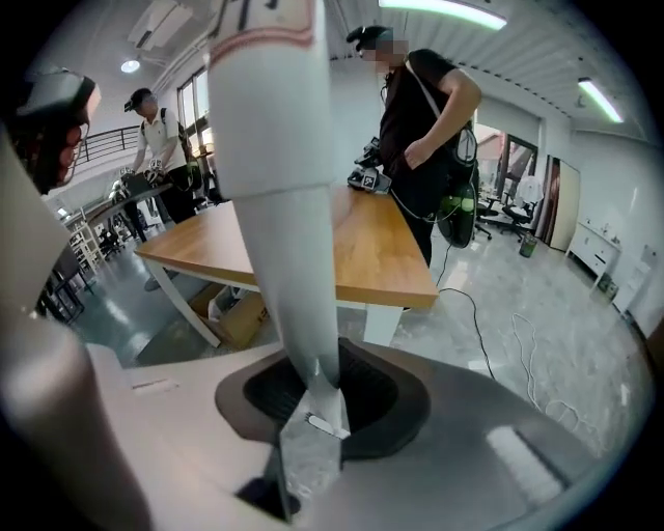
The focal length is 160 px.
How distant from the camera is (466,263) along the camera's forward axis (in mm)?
1433

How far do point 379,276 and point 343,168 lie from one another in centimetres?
315.5

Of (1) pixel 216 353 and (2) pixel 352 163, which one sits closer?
(1) pixel 216 353

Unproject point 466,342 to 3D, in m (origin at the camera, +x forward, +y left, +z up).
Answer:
(0.754, -0.894, -0.527)

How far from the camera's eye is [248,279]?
0.735 feet

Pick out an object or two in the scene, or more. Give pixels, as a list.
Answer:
- broom handle (275, 206)

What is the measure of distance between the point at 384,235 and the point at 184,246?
1.706ft

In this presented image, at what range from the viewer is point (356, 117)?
7.182 ft

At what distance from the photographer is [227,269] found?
23.3 cm

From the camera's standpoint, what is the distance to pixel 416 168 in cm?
56.2

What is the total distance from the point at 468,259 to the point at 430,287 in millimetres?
2016

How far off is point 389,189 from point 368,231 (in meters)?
0.493

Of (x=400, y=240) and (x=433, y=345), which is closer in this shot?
(x=400, y=240)

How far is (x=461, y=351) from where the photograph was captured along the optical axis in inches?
28.45

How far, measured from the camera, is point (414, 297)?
0.164m

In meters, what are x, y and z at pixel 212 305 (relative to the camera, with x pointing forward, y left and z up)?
(0.872, 0.766, -0.287)

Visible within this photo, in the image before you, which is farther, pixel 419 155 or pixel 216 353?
pixel 216 353

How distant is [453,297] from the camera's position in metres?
1.091
